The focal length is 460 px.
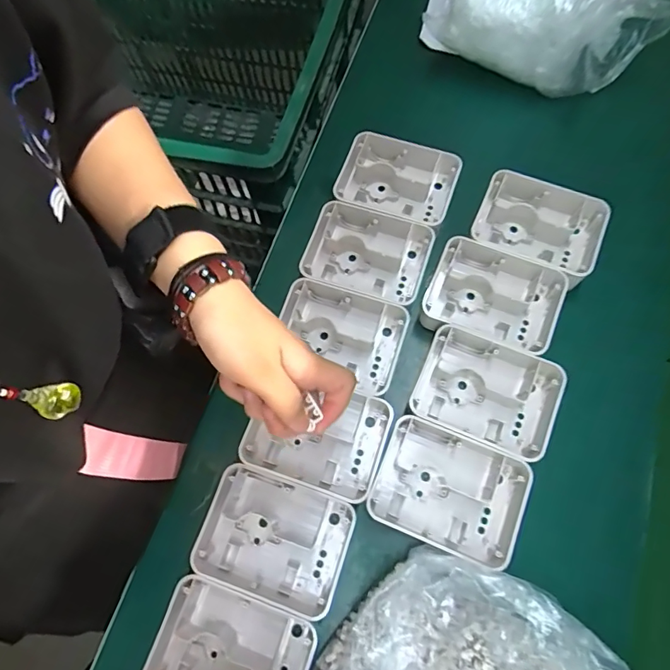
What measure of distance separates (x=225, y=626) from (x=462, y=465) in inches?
10.26

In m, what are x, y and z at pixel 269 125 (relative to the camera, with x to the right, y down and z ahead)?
(-0.144, -0.462, 1.012)

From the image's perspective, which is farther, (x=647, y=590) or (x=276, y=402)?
(x=647, y=590)

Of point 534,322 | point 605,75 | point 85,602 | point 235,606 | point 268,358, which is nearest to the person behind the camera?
point 268,358

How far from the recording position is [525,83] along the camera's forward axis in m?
0.558

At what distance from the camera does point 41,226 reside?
0.631 feet

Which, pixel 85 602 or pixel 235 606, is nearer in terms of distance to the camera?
pixel 85 602

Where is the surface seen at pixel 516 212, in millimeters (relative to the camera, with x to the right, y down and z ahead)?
(194, -132, 493)

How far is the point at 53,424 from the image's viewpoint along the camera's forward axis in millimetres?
236

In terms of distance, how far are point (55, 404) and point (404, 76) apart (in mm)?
705

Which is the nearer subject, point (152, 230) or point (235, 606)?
point (152, 230)

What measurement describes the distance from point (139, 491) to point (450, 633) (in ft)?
0.908

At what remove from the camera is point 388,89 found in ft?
2.514

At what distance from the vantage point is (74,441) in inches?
10.10

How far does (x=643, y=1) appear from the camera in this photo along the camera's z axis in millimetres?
420

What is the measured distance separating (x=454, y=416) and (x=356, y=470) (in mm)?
112

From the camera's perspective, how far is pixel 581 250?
49.7 centimetres

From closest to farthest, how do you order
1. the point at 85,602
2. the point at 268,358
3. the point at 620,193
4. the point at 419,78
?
the point at 268,358 → the point at 85,602 → the point at 419,78 → the point at 620,193

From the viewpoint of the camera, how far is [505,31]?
50.4cm

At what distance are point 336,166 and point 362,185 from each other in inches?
17.70

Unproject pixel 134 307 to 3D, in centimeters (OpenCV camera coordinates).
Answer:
(-12.6, -1.7, 28.8)

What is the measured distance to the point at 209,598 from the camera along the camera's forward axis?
0.422m

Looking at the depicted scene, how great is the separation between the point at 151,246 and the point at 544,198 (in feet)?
1.385
